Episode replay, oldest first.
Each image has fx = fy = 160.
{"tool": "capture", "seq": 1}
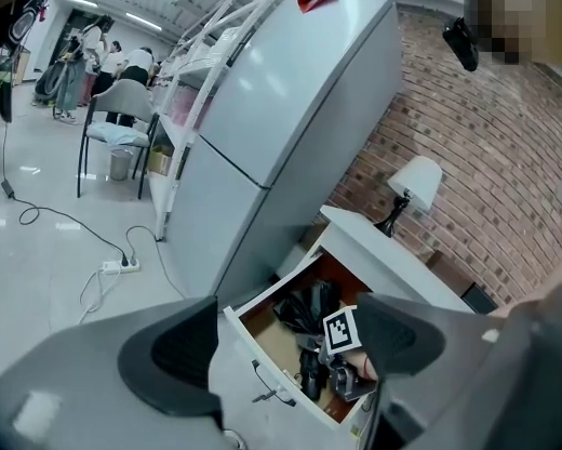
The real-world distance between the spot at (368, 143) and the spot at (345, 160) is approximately 25.3 centimetres.
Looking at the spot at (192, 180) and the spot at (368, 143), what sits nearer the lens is the spot at (192, 180).
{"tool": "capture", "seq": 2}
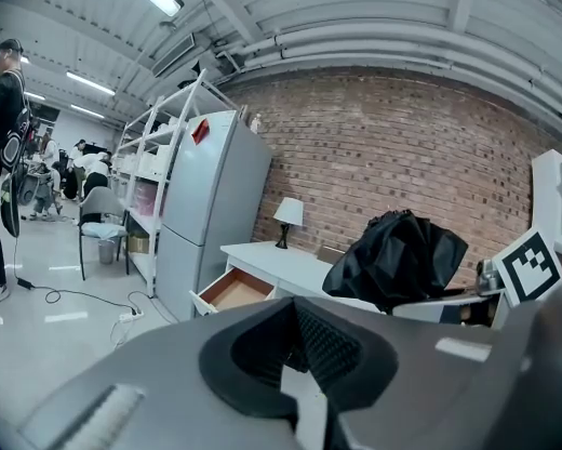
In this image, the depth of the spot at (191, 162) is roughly 98.5 centimetres.
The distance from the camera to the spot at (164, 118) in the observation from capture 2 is 178.4 centimetres.
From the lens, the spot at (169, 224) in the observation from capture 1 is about 85.7 centimetres away.
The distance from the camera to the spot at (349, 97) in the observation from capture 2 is 114.0 centimetres.
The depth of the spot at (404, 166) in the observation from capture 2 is 95.7 centimetres.
